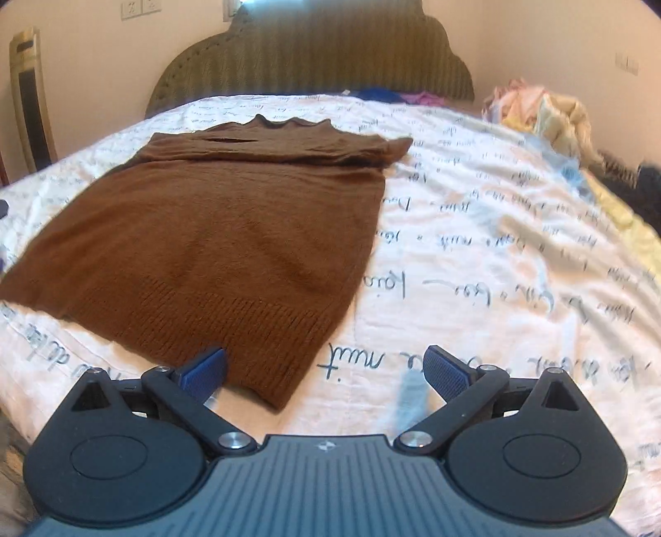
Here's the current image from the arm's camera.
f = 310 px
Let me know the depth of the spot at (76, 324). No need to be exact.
I'd estimate 17 cm.

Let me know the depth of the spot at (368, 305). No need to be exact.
I'd estimate 20 cm.

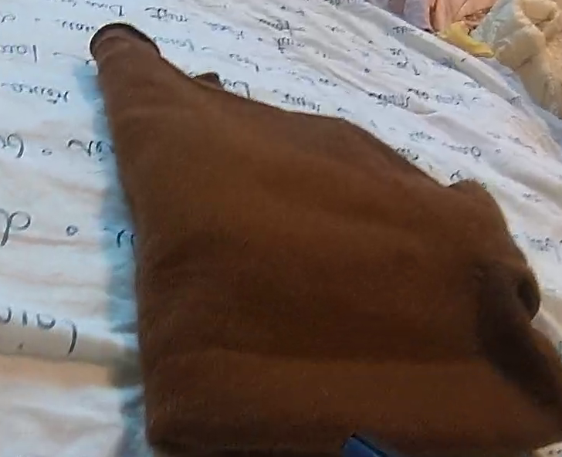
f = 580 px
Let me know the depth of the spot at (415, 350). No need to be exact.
I'd estimate 23 cm.

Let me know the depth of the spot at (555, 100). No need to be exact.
I'd estimate 91 cm.

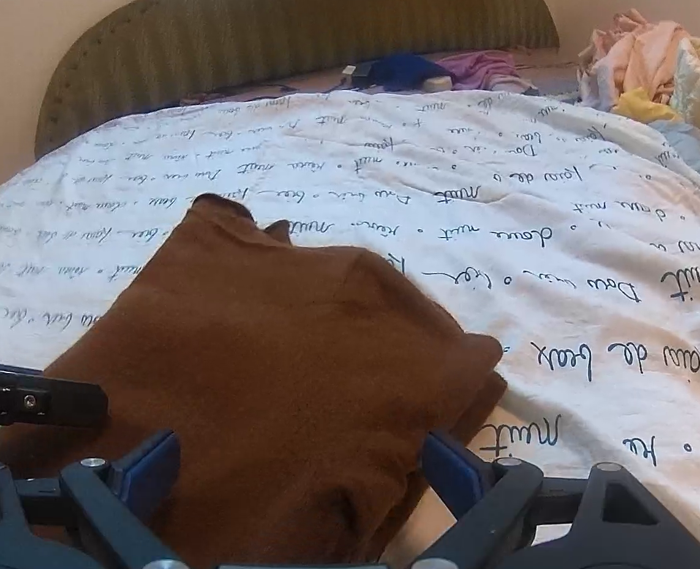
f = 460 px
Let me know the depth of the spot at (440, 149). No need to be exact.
I'd estimate 50 cm.

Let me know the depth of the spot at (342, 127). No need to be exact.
I'd estimate 57 cm.

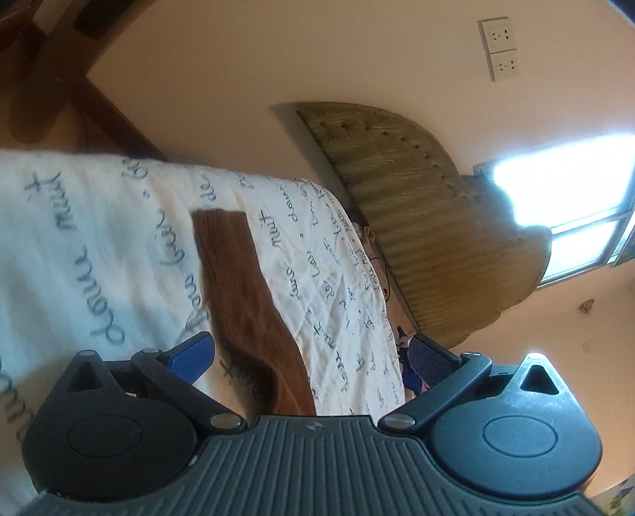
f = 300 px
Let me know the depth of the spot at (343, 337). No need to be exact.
I'd estimate 35 cm.

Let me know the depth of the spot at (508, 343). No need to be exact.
I'd estimate 199 cm.

